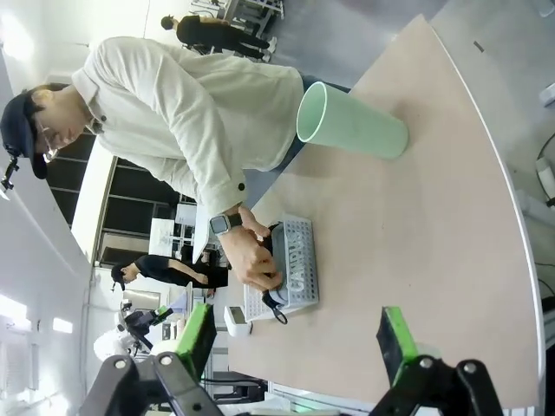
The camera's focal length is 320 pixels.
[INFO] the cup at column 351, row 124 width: 7 centimeters
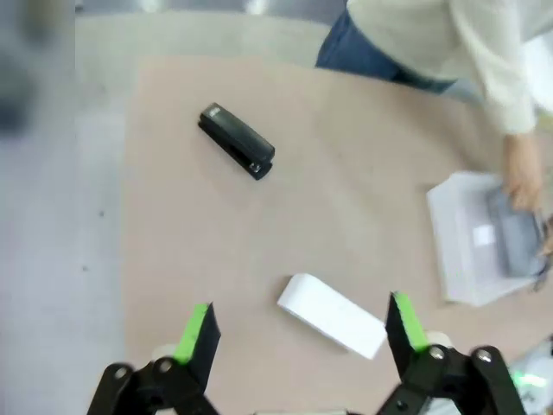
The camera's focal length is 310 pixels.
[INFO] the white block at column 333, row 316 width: 5 centimeters
